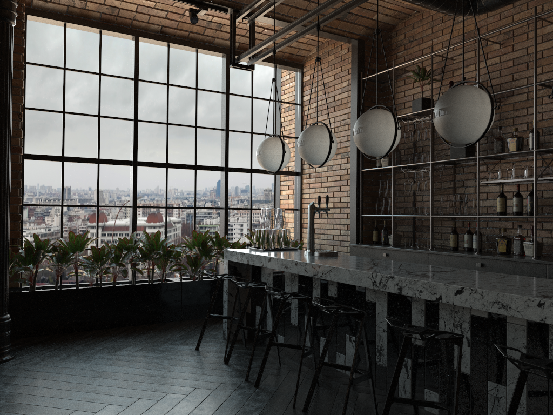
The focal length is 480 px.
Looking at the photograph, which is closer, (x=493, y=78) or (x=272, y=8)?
(x=493, y=78)

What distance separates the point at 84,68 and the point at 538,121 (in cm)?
492

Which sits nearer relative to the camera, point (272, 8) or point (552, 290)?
point (552, 290)

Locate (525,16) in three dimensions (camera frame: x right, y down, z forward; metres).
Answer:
(2.38, -1.83, 4.59)

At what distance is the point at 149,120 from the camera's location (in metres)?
6.03

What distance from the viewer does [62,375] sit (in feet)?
12.1

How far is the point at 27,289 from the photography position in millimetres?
5075

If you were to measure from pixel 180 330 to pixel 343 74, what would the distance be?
12.5 ft

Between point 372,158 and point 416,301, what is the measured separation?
11.6 feet

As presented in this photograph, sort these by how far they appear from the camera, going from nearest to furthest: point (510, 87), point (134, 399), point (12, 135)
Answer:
point (134, 399)
point (510, 87)
point (12, 135)

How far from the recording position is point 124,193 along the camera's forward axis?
5861 millimetres

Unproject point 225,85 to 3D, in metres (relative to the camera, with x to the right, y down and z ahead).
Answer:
(-0.69, -1.66, 6.51)

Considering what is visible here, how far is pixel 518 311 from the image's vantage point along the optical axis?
2137mm

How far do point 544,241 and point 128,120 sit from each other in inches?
187

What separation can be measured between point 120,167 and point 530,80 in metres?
4.55

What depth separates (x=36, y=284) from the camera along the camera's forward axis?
535cm

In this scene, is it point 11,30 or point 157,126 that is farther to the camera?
point 157,126

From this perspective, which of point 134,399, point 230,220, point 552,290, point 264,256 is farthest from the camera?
point 230,220

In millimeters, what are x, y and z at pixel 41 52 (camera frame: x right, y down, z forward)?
(-2649, -1753, 5406)

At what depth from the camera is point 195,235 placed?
5.95 metres

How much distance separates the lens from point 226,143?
255 inches

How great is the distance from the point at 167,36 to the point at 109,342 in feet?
12.4

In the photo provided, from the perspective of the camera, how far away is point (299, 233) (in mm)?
7086
